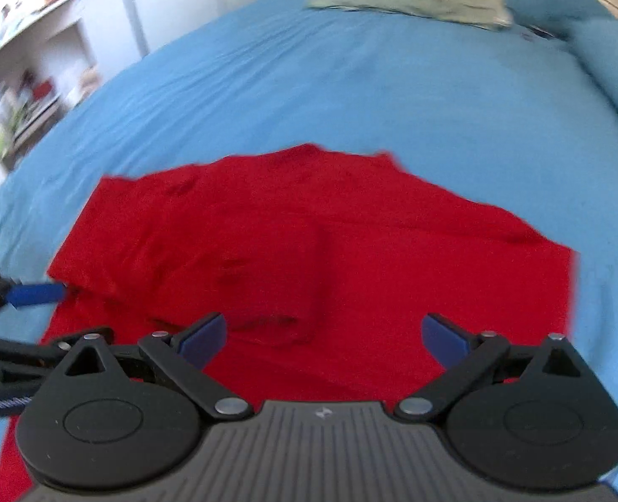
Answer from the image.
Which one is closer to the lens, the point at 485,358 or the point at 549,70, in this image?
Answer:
point at 485,358
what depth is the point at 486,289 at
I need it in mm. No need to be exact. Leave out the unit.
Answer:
193
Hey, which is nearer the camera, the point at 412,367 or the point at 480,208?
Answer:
point at 412,367
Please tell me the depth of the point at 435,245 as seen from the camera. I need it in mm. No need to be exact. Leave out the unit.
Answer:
220
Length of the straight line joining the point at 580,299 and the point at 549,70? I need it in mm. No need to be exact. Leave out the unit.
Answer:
637
